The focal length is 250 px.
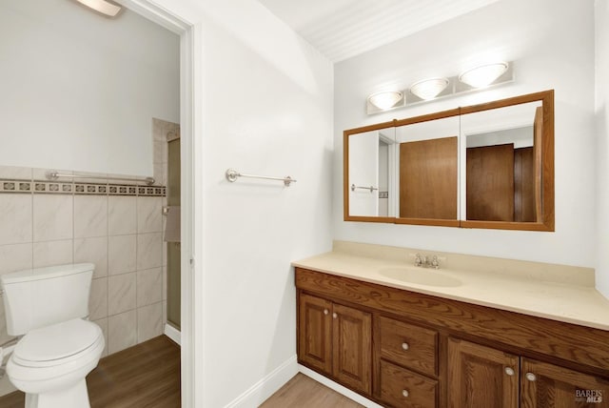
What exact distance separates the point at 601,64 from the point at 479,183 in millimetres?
756

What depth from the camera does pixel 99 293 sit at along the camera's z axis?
201 cm

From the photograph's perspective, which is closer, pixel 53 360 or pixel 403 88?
pixel 53 360

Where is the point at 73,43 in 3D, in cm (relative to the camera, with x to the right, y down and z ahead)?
(-171, -119, 188)

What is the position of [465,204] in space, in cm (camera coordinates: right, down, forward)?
(102, 0, 161)

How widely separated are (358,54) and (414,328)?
2.10m

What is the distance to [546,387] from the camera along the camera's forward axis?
1053 mm

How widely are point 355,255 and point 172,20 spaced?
1.92 m

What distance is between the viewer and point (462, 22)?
171 cm

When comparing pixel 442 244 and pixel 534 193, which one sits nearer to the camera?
pixel 534 193

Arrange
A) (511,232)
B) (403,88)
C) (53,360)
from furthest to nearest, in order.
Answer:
1. (403,88)
2. (511,232)
3. (53,360)

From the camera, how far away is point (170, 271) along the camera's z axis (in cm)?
241

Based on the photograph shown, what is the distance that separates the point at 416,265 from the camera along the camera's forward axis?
180cm

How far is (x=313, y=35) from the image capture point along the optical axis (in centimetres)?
194

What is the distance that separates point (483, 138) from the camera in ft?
5.11

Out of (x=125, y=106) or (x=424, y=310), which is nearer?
(x=424, y=310)

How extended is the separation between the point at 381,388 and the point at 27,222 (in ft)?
8.22

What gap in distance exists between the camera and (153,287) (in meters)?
2.34

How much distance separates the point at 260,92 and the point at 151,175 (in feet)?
4.59

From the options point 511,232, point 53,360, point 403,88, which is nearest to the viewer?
point 53,360

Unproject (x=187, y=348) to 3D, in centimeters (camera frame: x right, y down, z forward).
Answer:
(-59, 73, 129)

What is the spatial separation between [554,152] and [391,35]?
52.3 inches

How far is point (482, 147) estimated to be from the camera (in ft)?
5.12
